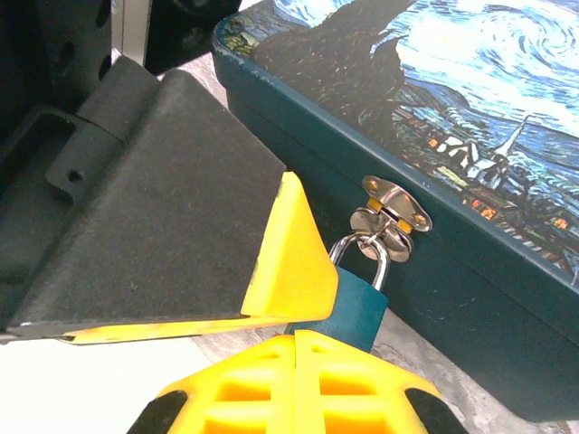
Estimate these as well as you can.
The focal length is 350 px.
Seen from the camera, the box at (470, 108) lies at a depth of 4.1 inches.
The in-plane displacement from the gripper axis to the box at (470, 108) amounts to 2.0 inches to the right and 2.2 inches up.
